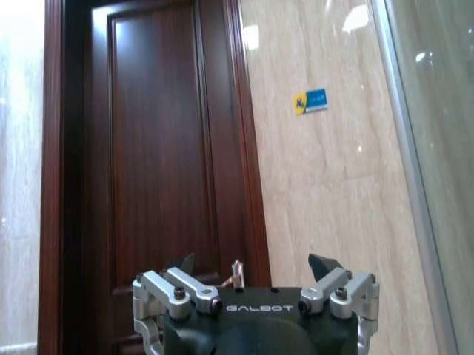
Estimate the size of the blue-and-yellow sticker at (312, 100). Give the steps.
True size ≈ 12.6 cm
Endpoints: (294, 105), (327, 97)
Size in pixels = √((327 − 294)² + (105 − 97)²) = 34 px
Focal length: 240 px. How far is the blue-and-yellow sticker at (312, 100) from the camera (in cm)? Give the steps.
Depth = focal length × true size / size in pixels = 240 × 12.6 / 34 = 88.9 cm
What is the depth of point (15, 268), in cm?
90.7
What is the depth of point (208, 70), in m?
1.063
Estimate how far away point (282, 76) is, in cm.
92.6
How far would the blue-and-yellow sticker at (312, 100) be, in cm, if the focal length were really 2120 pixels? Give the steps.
Depth = focal length × true size / size in pixels = 2120 × 12.6 / 34 = 785.6 cm
